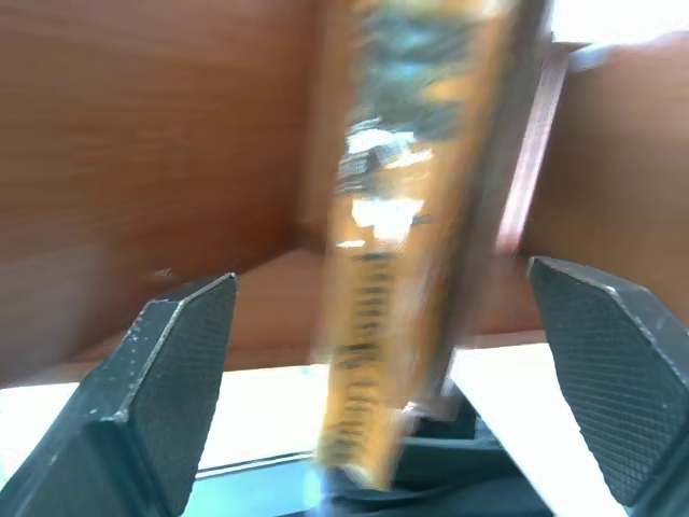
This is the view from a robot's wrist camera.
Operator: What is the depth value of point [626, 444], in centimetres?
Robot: It's roughly 6.9 centimetres from the lens.
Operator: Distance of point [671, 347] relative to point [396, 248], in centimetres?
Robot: 4.8 centimetres or so.
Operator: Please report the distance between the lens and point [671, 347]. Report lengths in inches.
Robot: Somewhere near 2.6 inches.
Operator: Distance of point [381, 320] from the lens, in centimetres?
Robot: I'd say 8.9 centimetres.
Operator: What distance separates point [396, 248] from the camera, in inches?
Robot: Around 3.3 inches.
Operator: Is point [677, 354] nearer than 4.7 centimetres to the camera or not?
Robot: no
